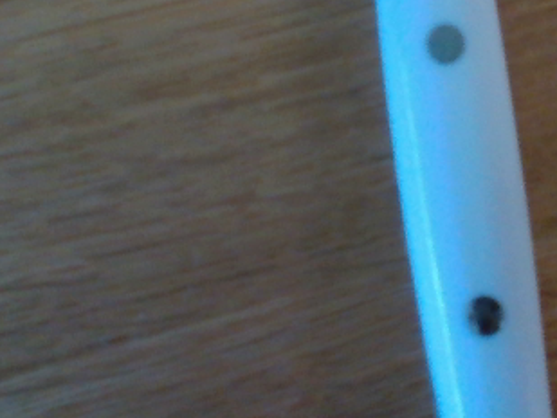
**Question:** What is the distance between the camera and the white spoon handle seen at <460, 226>?
(A) 21.2 centimeters
(B) 13.8 centimeters
(C) 32.7 centimeters
(D) 50.2 centimeters
**Answer:** (B)

**Question:** How far into the scene is the spot at <4, 51>, counting from the camera?
(A) 15.5 centimeters
(B) 7.1 centimeters
**Answer:** (A)

**Question:** What's the depth to the spot at <451, 372>?
(A) 8.4 centimeters
(B) 5.1 centimeters
(C) 3.1 centimeters
(D) 13.9 centimeters
**Answer:** (D)

**Question:** From the camera, how far is the spot at <71, 382>?
(A) 15.1 centimeters
(B) 7.9 centimeters
**Answer:** (A)

**Question:** What distance is the spot at <500, 206> from the camera at?
(A) 5.4 centimeters
(B) 13.8 centimeters
(C) 8.7 centimeters
**Answer:** (B)

**Question:** What's the distance between the white spoon handle seen at <460, 226> and the spot at <451, 372>?
**Answer:** 1.8 centimeters.

**Question:** Depth to the spot at <431, 254>, please.
(A) 13.9 centimeters
(B) 42.5 centimeters
(C) 24.3 centimeters
(D) 8.0 centimeters
**Answer:** (A)

**Question:** How far off is the spot at <431, 254> from the spot at <202, 4>?
(A) 10.1 centimeters
(B) 4.9 centimeters
(C) 1.1 centimeters
(D) 2.3 centimeters
**Answer:** (B)

